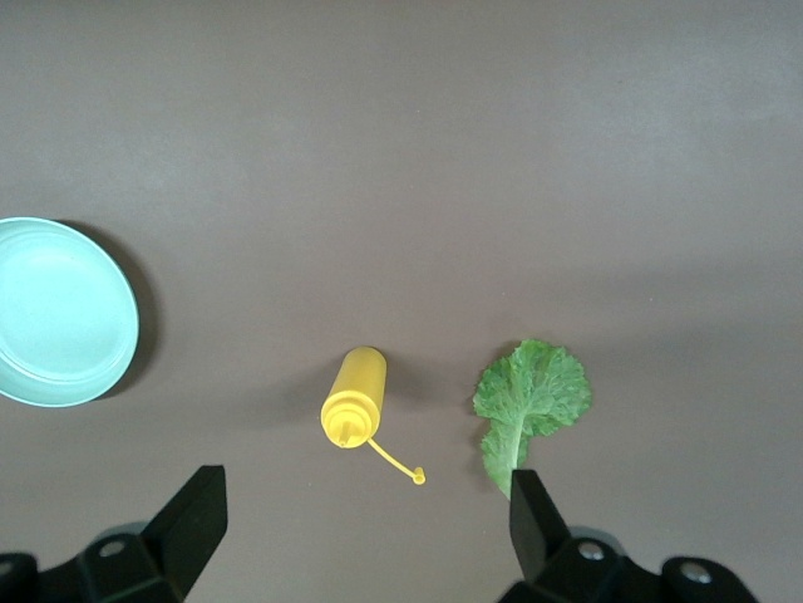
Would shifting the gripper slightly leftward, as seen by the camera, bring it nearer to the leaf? no
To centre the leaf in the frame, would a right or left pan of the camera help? right
